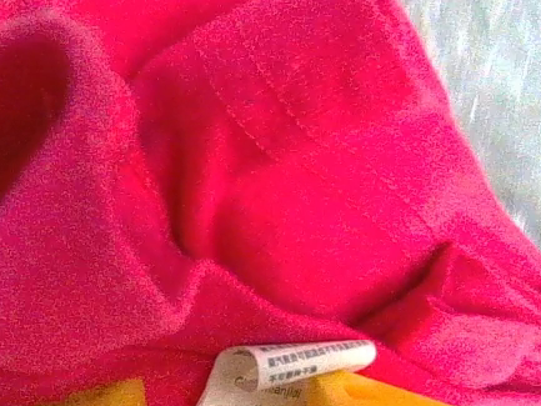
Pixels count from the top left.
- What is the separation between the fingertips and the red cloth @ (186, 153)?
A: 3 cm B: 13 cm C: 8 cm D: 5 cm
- D: 5 cm
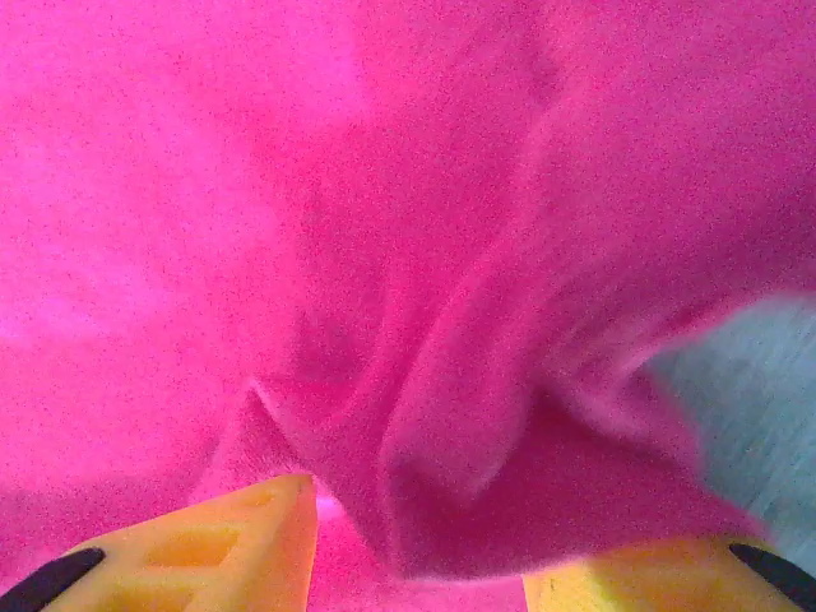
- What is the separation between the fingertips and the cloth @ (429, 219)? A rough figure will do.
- 5 cm
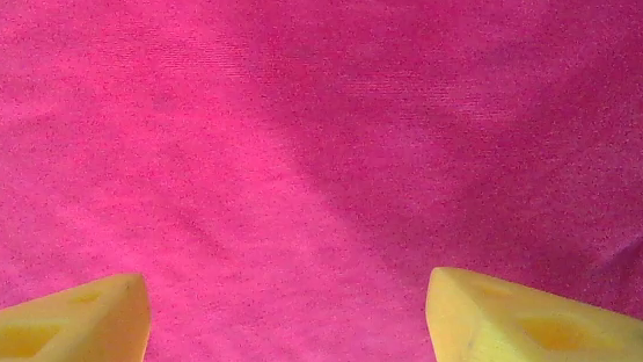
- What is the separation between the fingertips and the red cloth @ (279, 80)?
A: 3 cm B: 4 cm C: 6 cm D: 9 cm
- C: 6 cm
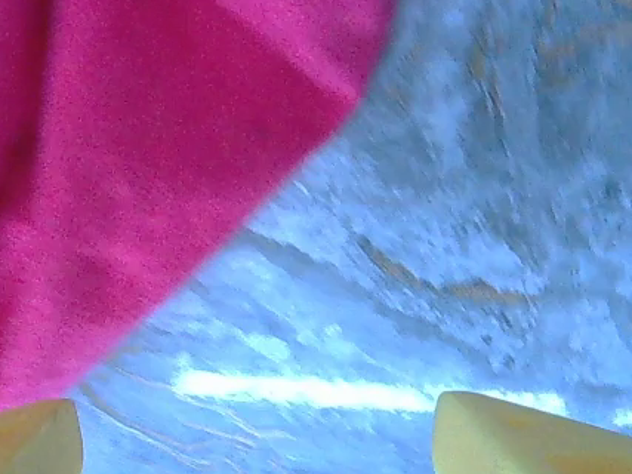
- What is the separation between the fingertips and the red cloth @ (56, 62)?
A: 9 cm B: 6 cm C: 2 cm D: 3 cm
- A: 9 cm
